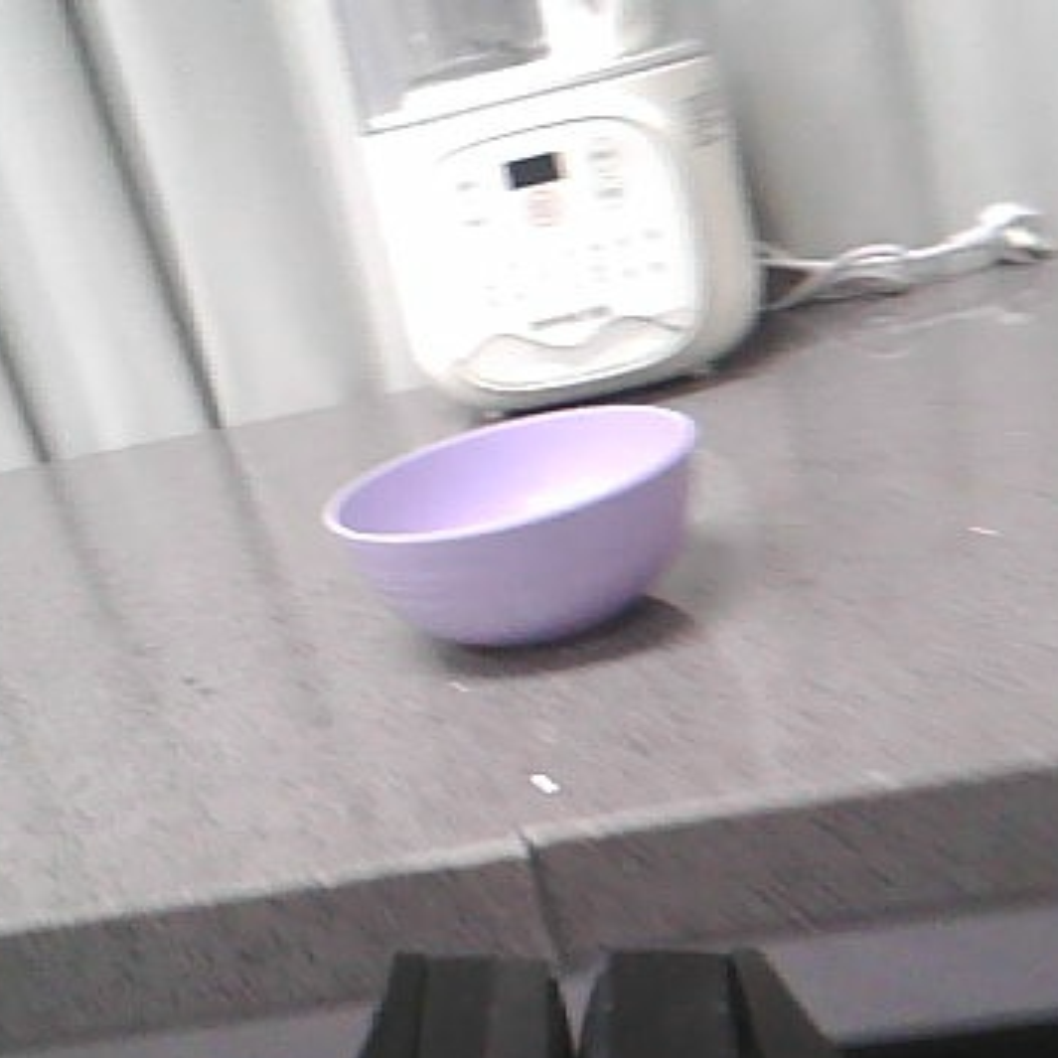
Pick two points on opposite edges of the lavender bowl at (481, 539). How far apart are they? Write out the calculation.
Actual span ≈ 11.1 cm
Opposite edges: (358, 564), (685, 498)
Span in pixels = sqrt((685 - 358)^2 + (564 - 498)^2) = 334 px
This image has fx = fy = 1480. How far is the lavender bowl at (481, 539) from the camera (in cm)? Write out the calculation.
Depth = focal length * actual span / span in pixels = 1480 * 11.1 / 334 = 49.2 cm
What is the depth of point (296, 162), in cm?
96.7
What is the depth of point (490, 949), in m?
0.410
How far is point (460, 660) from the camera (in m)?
0.526
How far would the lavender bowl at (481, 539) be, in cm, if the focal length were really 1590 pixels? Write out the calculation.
Depth = focal length * actual span / span in pixels = 1590 * 11.1 / 334 = 52.8 cm
